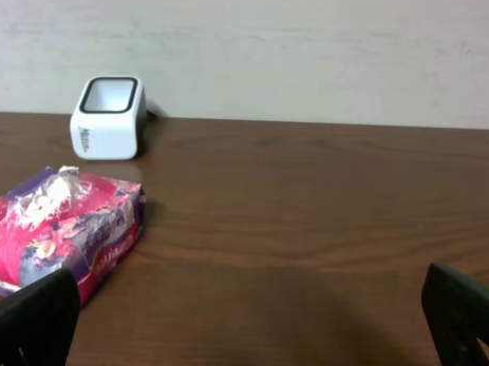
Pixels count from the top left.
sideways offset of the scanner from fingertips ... 0.184 meters left
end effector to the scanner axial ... 0.371 meters
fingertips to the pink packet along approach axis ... 0.150 meters
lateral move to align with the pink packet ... 0.158 meters left
